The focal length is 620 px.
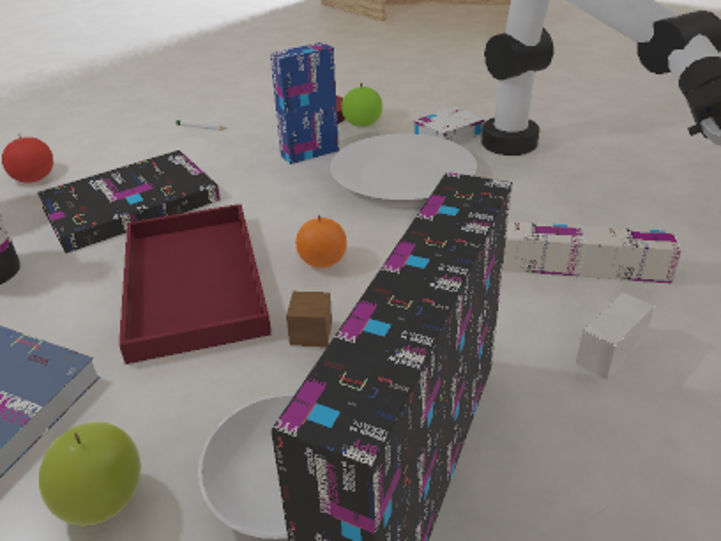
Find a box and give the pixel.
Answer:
(391, 416)

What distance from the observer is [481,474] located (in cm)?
53.5

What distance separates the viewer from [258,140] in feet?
3.550

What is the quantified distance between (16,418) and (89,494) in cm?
14.5

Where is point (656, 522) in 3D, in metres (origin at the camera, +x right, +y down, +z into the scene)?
(0.219, 0.186, 0.501)

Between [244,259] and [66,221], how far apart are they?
0.267 meters

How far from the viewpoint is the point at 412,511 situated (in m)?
0.405

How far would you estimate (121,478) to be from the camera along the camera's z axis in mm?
475

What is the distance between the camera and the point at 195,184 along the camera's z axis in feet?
2.956

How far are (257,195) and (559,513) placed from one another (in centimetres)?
59.6

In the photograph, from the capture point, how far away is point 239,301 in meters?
0.716

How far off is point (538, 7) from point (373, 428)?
2.470ft

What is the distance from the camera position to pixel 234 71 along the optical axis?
4.591 feet

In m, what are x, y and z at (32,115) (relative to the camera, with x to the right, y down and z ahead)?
(-0.683, -0.321, 1.224)

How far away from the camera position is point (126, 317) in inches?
26.09
